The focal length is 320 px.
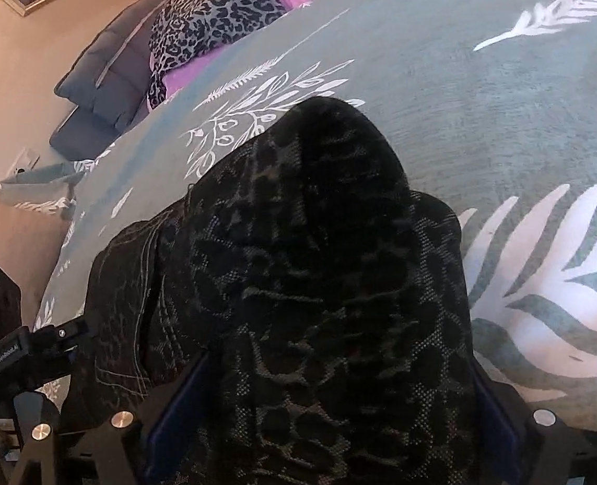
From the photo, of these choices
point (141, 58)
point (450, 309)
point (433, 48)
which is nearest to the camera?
point (450, 309)

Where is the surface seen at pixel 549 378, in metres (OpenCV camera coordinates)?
(0.077, 0.041, 0.070)

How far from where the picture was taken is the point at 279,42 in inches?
17.18

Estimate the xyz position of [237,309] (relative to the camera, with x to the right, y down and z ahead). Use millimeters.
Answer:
(-19, 20, 96)

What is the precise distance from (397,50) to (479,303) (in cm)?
24.2

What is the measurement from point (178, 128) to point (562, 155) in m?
0.544

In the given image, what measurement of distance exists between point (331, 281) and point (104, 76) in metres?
1.523

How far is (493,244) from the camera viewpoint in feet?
0.356

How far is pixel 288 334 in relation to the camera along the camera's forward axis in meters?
0.089

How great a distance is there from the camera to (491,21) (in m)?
0.190

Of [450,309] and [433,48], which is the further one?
[433,48]

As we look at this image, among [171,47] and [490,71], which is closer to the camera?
[490,71]

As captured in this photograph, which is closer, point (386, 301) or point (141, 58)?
point (386, 301)

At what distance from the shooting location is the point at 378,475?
6.3 cm

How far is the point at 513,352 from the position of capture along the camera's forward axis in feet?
0.270

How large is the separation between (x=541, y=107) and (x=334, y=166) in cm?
13.6

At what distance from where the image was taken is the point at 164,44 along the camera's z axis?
2.883 feet

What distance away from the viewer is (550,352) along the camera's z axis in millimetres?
74

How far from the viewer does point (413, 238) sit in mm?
88

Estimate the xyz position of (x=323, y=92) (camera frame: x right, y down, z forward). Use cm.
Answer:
(2.0, -13.8, 27.2)

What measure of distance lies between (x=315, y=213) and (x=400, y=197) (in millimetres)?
26

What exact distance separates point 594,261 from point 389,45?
0.264m

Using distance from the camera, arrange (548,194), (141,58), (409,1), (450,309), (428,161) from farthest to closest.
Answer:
(141,58), (409,1), (428,161), (548,194), (450,309)
